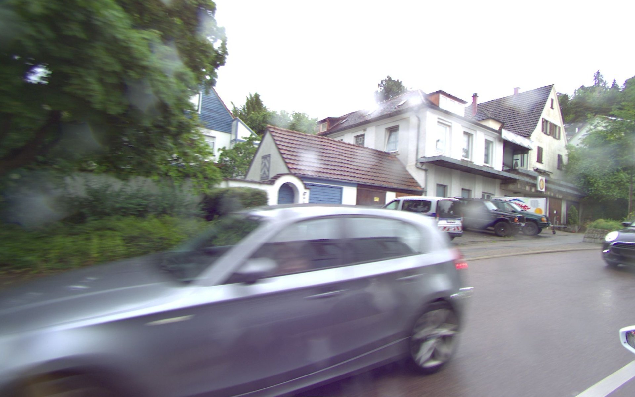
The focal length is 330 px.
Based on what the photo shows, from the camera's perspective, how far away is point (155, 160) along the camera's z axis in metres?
9.64

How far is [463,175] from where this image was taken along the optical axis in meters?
21.7

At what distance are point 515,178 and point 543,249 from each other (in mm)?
15951

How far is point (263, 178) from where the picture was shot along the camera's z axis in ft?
39.4

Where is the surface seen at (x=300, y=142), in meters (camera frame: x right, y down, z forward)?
(-0.96, -2.80, 16.27)

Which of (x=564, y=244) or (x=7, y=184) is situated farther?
(x=564, y=244)

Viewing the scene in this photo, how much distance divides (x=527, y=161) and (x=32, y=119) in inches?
1371

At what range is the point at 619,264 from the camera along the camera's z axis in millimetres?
7943

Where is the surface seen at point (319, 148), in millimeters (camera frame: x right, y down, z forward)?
(-23, -2563, 16661)

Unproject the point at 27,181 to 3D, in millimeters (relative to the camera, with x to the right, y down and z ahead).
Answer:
(-7567, -479, 8432)

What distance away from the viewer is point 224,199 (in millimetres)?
7990

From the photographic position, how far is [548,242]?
39.3 feet

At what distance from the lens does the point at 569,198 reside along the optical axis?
2941 centimetres

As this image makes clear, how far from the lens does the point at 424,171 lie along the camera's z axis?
1932cm

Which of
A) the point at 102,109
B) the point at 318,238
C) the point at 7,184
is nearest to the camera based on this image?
the point at 318,238

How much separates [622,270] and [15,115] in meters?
12.4

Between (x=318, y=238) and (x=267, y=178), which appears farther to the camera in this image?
(x=267, y=178)

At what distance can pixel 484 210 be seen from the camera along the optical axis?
16.4 meters

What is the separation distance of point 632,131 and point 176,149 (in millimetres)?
17337

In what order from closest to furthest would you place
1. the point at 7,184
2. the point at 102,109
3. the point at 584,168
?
the point at 102,109 < the point at 7,184 < the point at 584,168

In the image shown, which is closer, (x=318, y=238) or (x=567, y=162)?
(x=318, y=238)

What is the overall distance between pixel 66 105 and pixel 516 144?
28880 millimetres

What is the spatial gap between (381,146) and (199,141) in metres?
13.0
